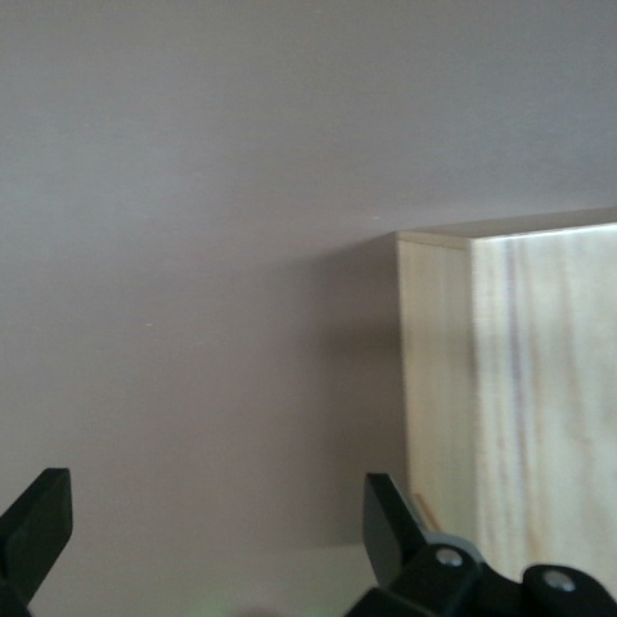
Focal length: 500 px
<question>Which way is the block @ column 530, row 311 from the fingertips, left or right, and how far? Measure in centimeters. Use a full sentence.</question>
<answer>The TCP must translate sideways to align with the block @ column 530, row 311, by 22.9 cm right.</answer>
<question>In the tool frame, what's the up-or-down component of the offset to the block @ column 530, row 311 from the tool axis? Measure in centimeters. Use a full sentence.</question>
<answer>The vertical component of the block @ column 530, row 311's offset from the gripper axis, in the wrist image, is 4.4 cm up.</answer>
<question>The block @ column 530, row 311: still ahead of the fingertips after they advance 50 cm in the direction they face?</question>
<answer>no</answer>
